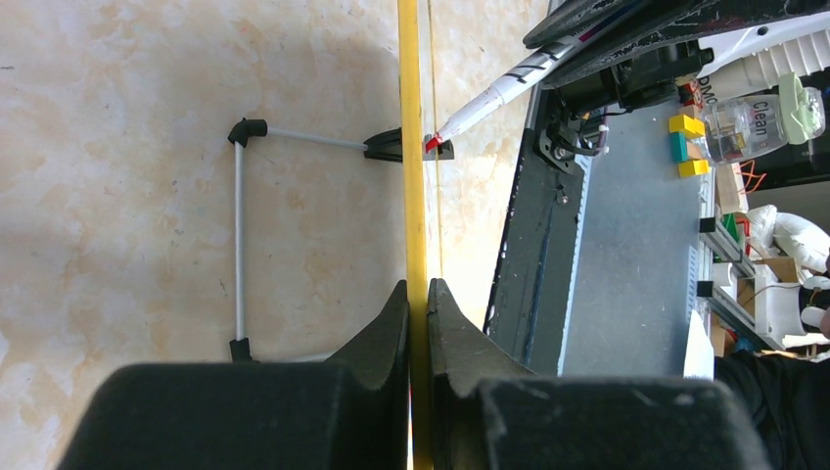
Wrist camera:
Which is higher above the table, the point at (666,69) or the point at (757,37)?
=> The point at (757,37) is higher.
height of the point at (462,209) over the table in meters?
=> Its height is 0.000 m.
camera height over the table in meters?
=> It's 0.271 m up.
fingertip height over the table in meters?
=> The drop is 0.155 m.
